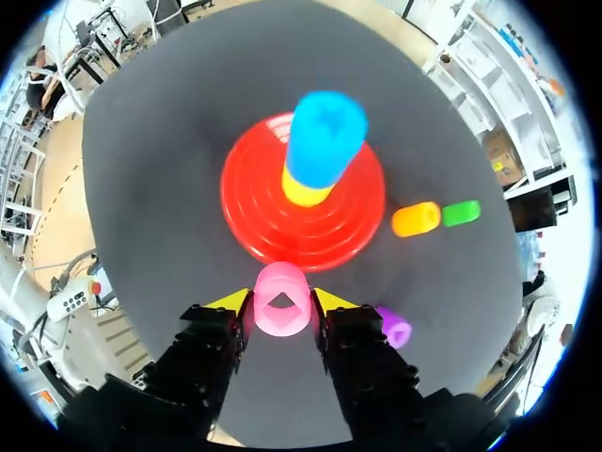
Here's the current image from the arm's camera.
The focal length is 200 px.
### Distance between the orange cylinder at (416, 219) and point (272, 339) please
0.196 m.

### Can you tell how far the orange cylinder at (416, 219) is from the camera?
0.167 m.

### What's the distance from my viewpoint to point (175, 308)?
0.190 m.

### which is nearer, point (134, 138) or point (273, 195)
Point (273, 195).

### please estimate depth for point (224, 108)
0.222 m.

### Which object has the greater depth, point (330, 137) or point (214, 138)?
Point (214, 138).

### Please estimate how far point (224, 108) lies from point (175, 308).
0.256 m.

